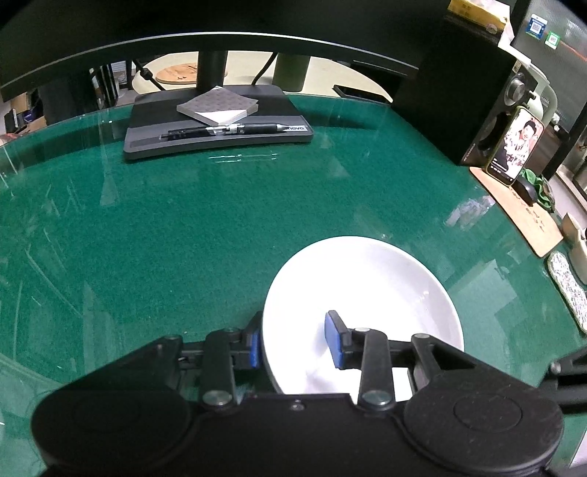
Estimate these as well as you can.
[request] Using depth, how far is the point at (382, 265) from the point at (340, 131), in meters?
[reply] 0.271 m
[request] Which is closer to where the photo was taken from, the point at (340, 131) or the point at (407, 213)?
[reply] the point at (407, 213)
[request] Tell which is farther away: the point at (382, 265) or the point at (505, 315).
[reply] the point at (505, 315)
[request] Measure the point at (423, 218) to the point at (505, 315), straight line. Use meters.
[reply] 0.142 m
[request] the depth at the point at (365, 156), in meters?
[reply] 0.327 m
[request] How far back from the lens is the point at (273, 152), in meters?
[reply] 0.285 m
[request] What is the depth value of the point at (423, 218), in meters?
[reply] 0.276 m
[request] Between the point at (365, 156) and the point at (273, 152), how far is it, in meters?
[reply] 0.122 m
